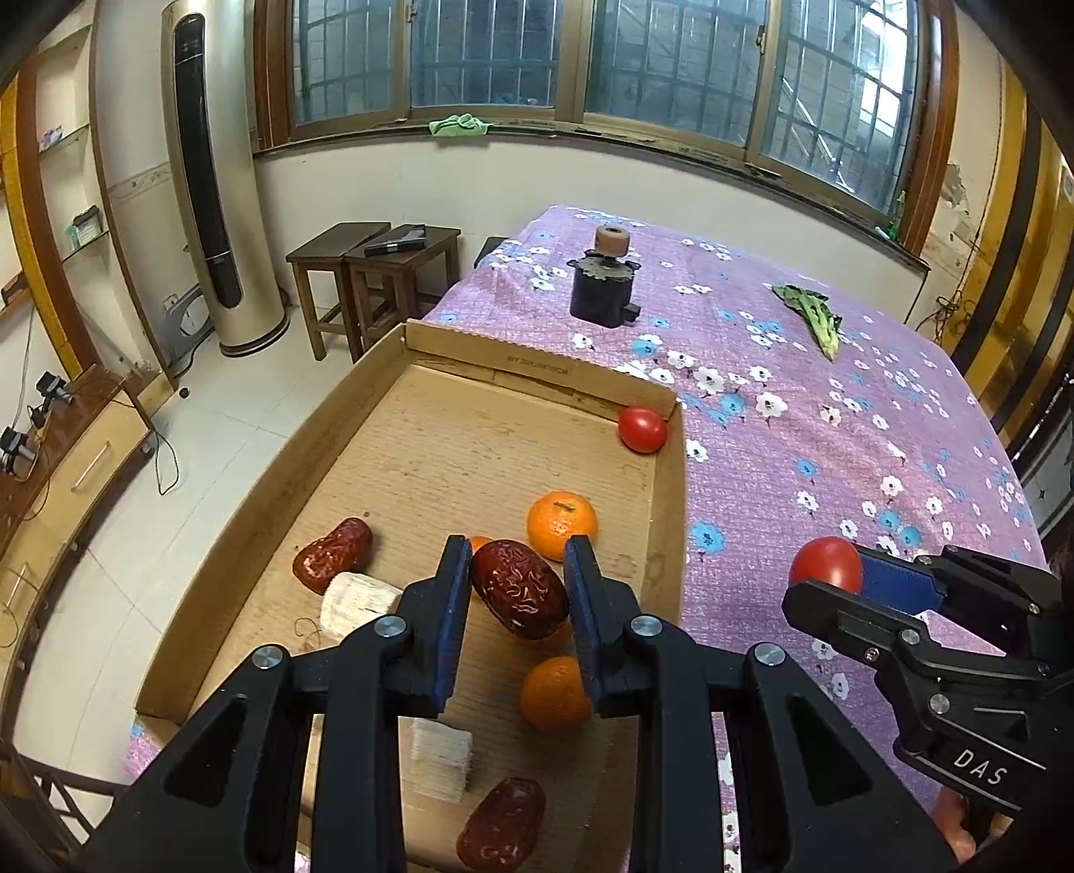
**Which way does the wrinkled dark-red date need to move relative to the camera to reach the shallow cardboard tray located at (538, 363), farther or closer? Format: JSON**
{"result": "farther"}

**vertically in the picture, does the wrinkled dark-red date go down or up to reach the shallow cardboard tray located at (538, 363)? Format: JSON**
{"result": "up"}

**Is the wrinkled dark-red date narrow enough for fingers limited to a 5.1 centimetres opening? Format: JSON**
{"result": true}

